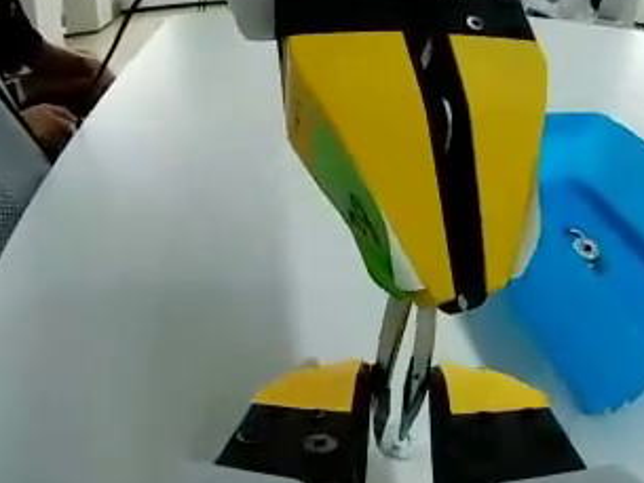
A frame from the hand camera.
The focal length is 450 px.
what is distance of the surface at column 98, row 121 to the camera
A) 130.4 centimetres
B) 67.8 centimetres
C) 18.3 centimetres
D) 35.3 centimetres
D) 35.3 centimetres
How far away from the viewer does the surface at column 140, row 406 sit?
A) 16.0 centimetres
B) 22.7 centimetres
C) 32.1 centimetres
A) 16.0 centimetres
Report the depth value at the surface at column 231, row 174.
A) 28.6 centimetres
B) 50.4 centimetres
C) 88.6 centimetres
A) 28.6 centimetres
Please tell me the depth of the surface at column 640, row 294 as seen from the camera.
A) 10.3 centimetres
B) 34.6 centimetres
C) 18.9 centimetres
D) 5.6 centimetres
C) 18.9 centimetres
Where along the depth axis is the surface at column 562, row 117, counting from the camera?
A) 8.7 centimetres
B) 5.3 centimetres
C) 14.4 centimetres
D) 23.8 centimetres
D) 23.8 centimetres
